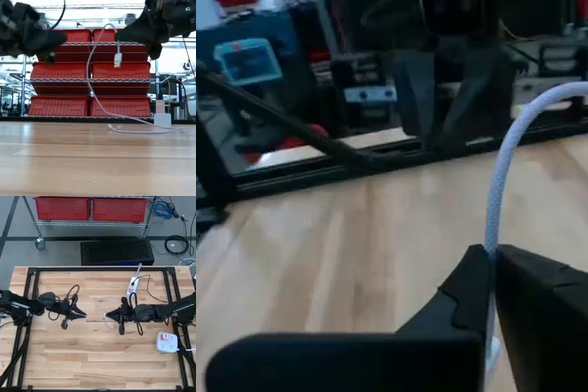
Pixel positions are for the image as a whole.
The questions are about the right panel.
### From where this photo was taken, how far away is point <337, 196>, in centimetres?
approximately 55.2 cm

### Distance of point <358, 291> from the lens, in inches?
approximately 14.8 in

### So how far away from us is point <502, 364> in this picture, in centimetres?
approximately 26.7 cm

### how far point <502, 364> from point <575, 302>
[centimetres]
approximately 24.7 cm

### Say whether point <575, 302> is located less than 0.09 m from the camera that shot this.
yep

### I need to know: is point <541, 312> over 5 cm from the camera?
yep

